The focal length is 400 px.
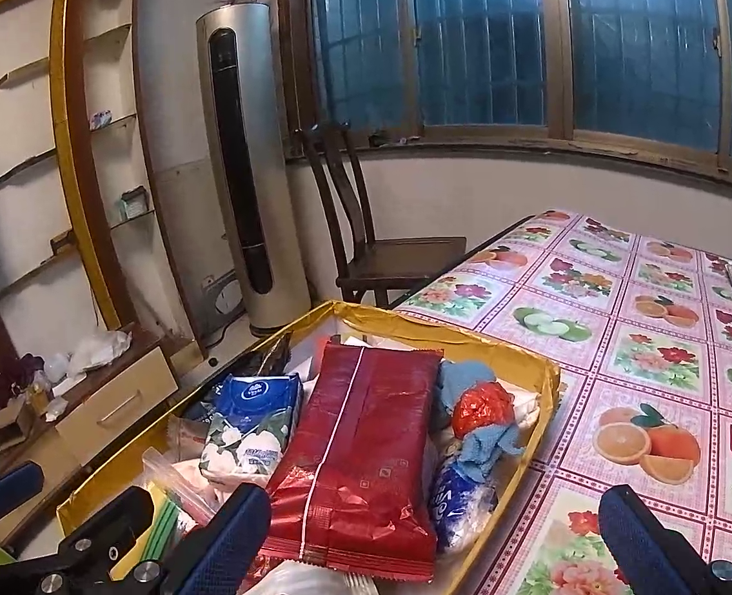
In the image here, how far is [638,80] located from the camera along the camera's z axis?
108.5 centimetres

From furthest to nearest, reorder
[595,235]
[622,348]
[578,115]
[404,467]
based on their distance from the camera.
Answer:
[578,115] → [595,235] → [622,348] → [404,467]

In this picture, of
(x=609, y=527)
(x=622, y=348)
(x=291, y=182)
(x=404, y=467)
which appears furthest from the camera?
(x=291, y=182)

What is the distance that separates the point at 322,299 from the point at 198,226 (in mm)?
861

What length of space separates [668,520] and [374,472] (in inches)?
7.61

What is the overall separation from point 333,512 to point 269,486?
36mm

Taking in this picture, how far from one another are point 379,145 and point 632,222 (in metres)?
1.126

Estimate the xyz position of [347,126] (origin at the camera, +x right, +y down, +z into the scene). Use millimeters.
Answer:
(-92, -682, 1478)

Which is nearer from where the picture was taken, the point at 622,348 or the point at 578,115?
the point at 622,348

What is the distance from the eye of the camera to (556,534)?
0.181 metres

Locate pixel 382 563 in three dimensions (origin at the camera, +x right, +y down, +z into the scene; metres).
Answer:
(0.003, 0.108, 0.136)

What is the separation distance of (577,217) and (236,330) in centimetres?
198.6

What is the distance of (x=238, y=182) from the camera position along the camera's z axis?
5.798 ft

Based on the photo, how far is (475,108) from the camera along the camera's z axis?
160.8 centimetres

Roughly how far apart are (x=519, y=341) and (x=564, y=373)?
0.197 feet

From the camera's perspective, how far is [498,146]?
1393 mm

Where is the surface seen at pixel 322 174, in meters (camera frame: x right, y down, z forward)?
(-0.144, -0.385, 1.199)

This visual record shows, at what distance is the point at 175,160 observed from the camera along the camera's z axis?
1845 millimetres

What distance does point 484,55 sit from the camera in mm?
1478

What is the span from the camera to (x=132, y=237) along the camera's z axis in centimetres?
171.6

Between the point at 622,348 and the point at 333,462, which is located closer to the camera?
the point at 333,462

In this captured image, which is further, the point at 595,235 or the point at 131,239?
the point at 131,239

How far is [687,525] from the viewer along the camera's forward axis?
6.09 inches
